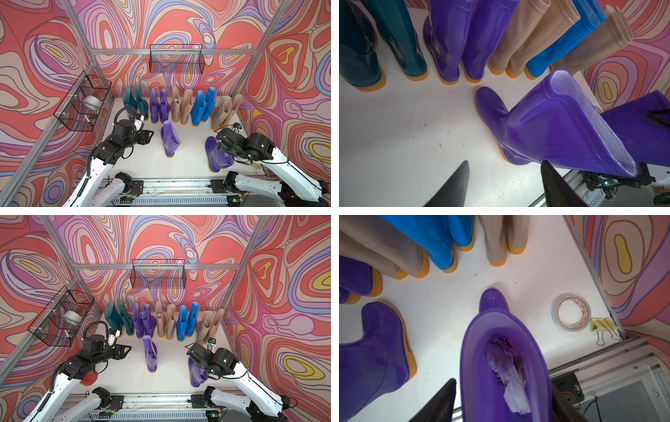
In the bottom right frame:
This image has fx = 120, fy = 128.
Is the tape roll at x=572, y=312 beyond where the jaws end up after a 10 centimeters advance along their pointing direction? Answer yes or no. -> yes
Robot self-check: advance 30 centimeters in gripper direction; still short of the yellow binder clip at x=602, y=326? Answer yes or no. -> no
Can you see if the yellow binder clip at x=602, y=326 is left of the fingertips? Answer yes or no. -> no
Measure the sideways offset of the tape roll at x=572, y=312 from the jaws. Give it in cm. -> right 20.7 centimeters
